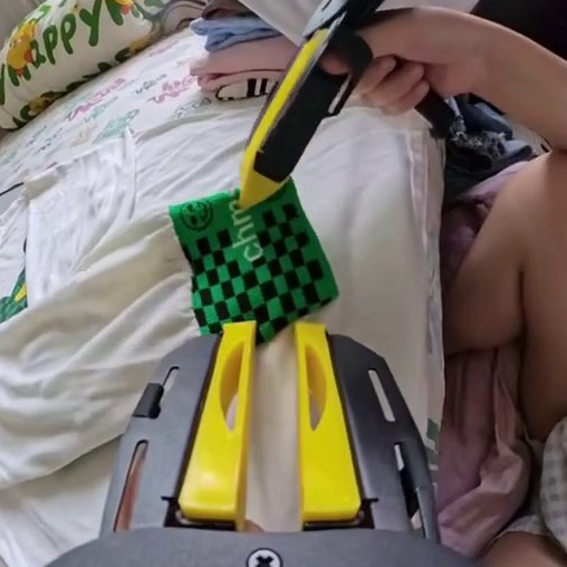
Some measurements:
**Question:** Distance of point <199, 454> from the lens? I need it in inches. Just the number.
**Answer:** 2.6

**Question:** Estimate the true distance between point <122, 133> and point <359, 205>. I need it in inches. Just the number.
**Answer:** 18.0

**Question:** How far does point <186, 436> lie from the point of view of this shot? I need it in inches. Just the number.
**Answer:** 2.8

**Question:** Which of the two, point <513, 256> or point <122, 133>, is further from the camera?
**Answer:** point <122, 133>

